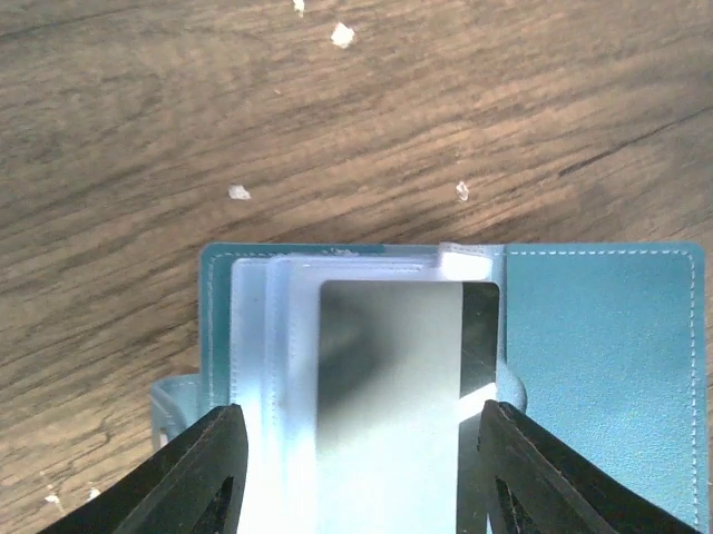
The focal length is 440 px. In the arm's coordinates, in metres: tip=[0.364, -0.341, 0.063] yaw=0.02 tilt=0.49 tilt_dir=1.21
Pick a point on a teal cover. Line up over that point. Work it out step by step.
Teal cover: pixel (601, 356)
Spot straight below the gripper: (344, 397)
Offset right in the picture ≈ 0.082 m
Offset up in the picture ≈ 0.007 m
Picture right, in the arm's axes = (cos(yaw), sin(yaw)) = (cos(0.02), sin(0.02)) = (1.000, 0.020)
Picture up, in the arm's axes = (-sin(yaw), cos(yaw)) = (-0.020, 1.000)
Move = offset right · picture right + offset up · picture up = 0.082 · (1.000, 0.020) + 0.007 · (-0.020, 1.000) = (0.082, 0.009) m
New position = tip + move = (0.364, -0.341) + (0.082, 0.009) = (0.446, -0.332) m
Distance to move = √(0.082² + 0.009²) = 0.082 m
Lined up already (within 0.02 m)? 0.082 ≥ 0.02, so no
